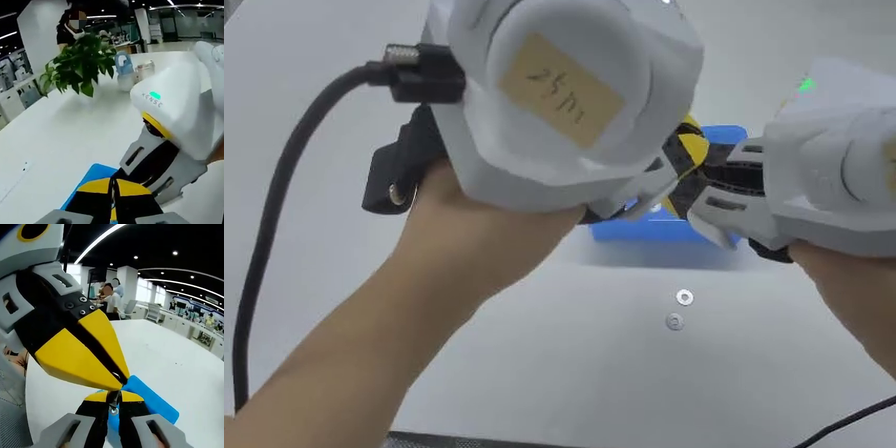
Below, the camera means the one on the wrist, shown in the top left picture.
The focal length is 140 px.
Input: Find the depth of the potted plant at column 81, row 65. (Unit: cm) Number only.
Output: 52.0
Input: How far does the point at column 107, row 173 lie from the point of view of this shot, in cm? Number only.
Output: 30.8
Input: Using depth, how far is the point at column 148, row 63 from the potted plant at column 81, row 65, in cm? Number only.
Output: 30.1
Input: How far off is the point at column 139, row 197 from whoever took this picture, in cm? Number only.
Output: 7.5
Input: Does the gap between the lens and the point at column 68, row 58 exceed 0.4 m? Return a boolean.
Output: True
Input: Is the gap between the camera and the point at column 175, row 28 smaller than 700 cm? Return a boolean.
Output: True
